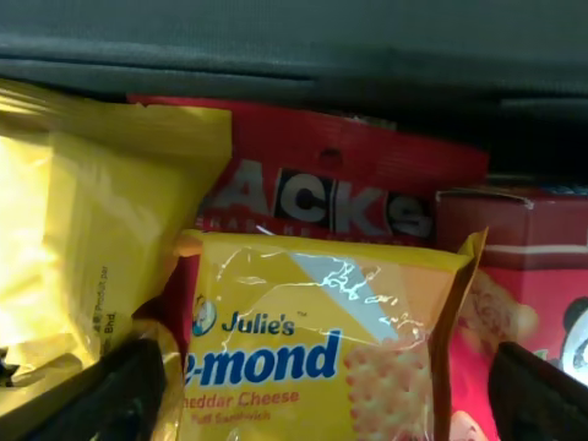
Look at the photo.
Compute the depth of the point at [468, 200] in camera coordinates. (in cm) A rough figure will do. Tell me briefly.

Roughly 10cm.

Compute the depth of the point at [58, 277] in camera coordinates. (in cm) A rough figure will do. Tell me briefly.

Roughly 8cm.

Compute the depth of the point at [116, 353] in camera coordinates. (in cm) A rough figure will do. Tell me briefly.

Roughly 9cm.

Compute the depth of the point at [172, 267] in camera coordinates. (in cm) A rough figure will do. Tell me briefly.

Roughly 10cm.

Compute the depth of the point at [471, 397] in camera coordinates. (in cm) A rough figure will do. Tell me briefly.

Roughly 10cm.

